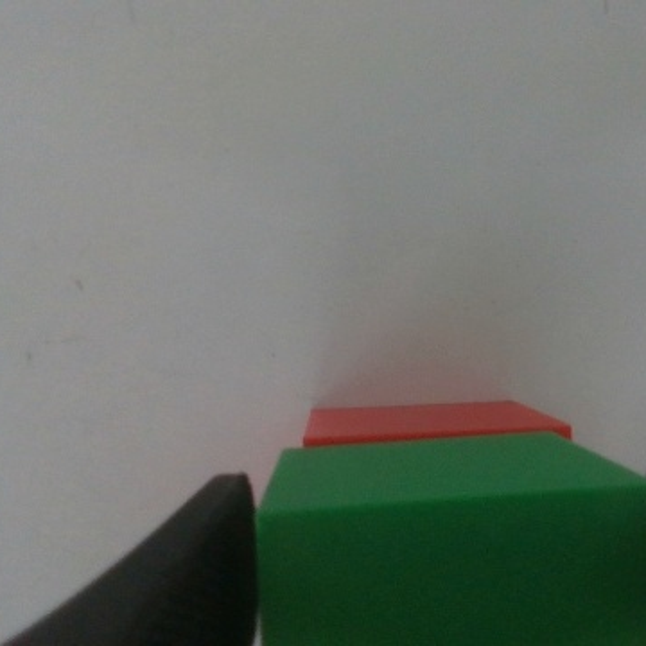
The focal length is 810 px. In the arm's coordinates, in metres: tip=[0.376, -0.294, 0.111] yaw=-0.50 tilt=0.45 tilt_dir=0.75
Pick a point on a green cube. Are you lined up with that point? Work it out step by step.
Green cube: pixel (458, 549)
Spot straight below the gripper: (468, 522)
Error right in the image ≈ -0.004 m
Error up in the image ≈ 0.000 m
Image right, in the arm's axes = (cos(yaw), sin(yaw)) = (cos(-0.50), sin(-0.50)) = (0.878, -0.479)
Image up, in the arm's axes = (-sin(yaw), cos(yaw)) = (0.479, 0.878)
Move = error right * image right + error up * image up = -0.004 * (0.878, -0.479) + 0.000 * (0.479, 0.878) = (-0.004, 0.002) m
New position = tip + move = (0.376, -0.294) + (-0.004, 0.002) = (0.372, -0.292) m
Distance to move = sqrt((-0.004)^2 + 0.002^2) = 0.004 m
Lined up (within 0.02 m)? 0.004 < 0.02, so yes
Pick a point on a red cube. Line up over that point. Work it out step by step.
Red cube: pixel (435, 426)
Spot straight below the gripper: (468, 522)
Error right in the image ≈ 0.004 m
Error up in the image ≈ 0.010 m
Image right, in the arm's axes = (cos(yaw), sin(yaw)) = (cos(-0.50), sin(-0.50)) = (0.878, -0.479)
Image up, in the arm's axes = (-sin(yaw), cos(yaw)) = (0.479, 0.878)
Move = error right * image right + error up * image up = 0.004 * (0.878, -0.479) + 0.010 * (0.479, 0.878) = (0.008, 0.007) m
New position = tip + move = (0.376, -0.294) + (0.008, 0.007) = (0.384, -0.287) m
Distance to move = sqrt(0.008^2 + 0.007^2) = 0.011 m
Lined up already (within 0.02 m)? 0.011 < 0.02, so yes
